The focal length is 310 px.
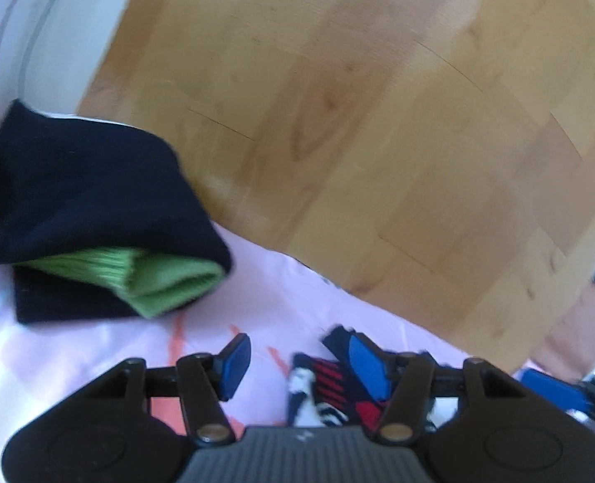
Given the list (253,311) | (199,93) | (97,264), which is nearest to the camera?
(97,264)

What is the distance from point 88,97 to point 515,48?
51.5 centimetres

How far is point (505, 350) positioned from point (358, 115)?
43.0 centimetres

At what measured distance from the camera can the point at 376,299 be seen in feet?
1.289

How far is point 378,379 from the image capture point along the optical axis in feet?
0.332

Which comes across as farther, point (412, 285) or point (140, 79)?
point (412, 285)

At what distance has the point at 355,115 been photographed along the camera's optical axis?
11.93 inches

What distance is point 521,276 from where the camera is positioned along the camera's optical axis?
0.356 metres

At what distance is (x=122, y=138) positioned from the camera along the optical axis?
22.7cm

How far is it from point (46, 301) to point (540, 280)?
0.556 metres

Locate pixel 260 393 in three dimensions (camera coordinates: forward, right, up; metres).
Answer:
(0.191, -0.026, -0.103)

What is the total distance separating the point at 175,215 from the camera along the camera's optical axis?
0.185 meters

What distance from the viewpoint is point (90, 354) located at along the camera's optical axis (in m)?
0.144

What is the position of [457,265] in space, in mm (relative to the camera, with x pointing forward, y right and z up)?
(363, 207, -28)

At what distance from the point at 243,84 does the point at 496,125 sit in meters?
0.282

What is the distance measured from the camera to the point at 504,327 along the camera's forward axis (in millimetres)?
392

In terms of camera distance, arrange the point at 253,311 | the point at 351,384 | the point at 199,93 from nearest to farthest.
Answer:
the point at 351,384 < the point at 253,311 < the point at 199,93

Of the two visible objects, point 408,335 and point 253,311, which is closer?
point 253,311

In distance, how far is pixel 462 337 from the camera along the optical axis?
15.98 inches

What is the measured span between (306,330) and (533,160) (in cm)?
33.5

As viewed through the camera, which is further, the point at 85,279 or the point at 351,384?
the point at 351,384

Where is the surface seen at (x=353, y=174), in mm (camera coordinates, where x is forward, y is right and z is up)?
(332, 62, 74)

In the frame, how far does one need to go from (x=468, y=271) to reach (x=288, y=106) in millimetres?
302
